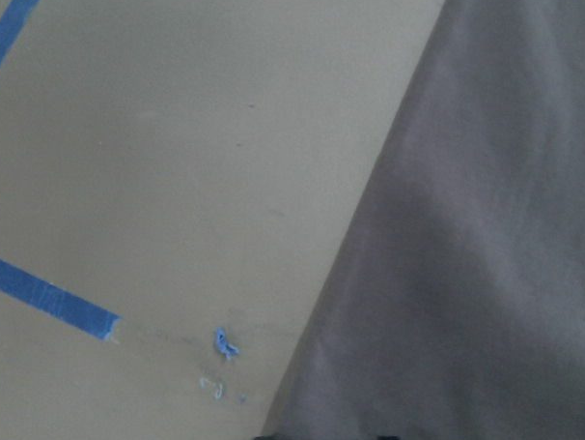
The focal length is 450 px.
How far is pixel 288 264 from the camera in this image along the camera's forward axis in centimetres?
16.9

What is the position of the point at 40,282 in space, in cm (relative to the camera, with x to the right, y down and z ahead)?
(-9.4, 2.3, 16.8)

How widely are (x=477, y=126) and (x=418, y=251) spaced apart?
55mm

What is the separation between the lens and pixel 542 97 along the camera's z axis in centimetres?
17.7

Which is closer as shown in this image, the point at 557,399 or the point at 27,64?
the point at 557,399

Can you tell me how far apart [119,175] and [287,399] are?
105mm

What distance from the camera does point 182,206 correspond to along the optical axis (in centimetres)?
17.2

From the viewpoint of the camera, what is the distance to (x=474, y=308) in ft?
0.541

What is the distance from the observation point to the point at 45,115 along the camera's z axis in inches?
6.96

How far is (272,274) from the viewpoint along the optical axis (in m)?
0.168

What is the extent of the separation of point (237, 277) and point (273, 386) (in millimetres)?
42

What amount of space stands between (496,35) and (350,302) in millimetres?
122

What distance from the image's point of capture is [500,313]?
164 mm

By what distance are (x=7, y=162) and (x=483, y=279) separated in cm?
18.7

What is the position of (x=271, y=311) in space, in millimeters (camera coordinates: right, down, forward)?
(-8, 34, 166)

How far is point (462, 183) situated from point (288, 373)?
0.318 ft

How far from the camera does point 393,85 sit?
178 millimetres

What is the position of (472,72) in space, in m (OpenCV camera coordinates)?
(0.072, -0.059, 0.178)

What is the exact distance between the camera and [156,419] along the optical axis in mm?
161
